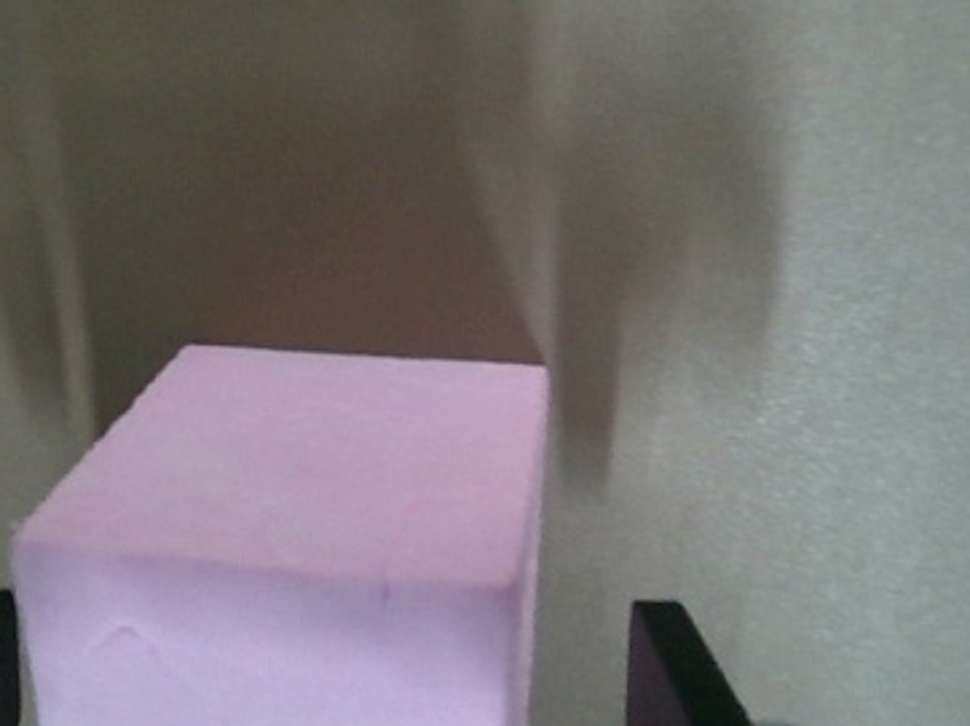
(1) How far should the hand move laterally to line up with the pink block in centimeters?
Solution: left by 0.3 centimeters
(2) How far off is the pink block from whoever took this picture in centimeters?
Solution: 11.4 centimeters
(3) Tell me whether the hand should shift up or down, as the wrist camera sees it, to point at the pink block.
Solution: up
